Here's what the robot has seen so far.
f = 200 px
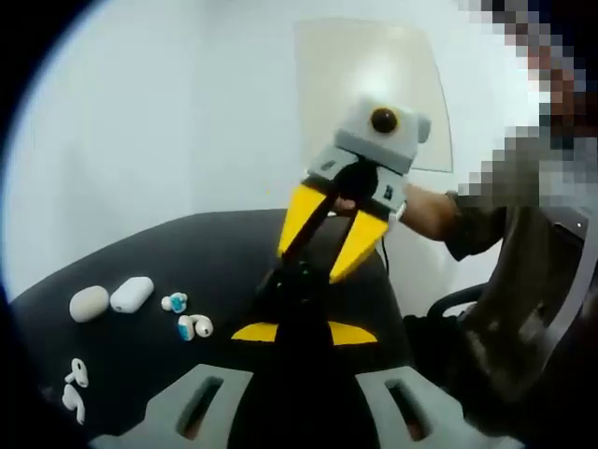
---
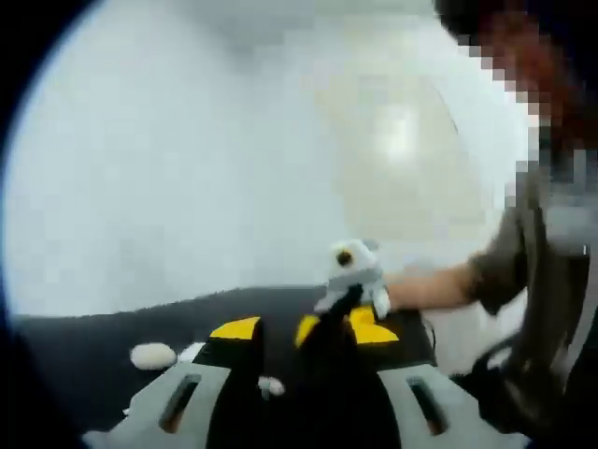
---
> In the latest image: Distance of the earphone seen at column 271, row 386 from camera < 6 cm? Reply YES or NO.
NO
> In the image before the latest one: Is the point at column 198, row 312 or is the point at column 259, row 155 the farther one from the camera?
the point at column 259, row 155
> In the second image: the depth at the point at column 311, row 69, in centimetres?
around 81.2 cm
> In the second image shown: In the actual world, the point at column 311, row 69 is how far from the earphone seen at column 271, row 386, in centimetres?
around 121.9 cm
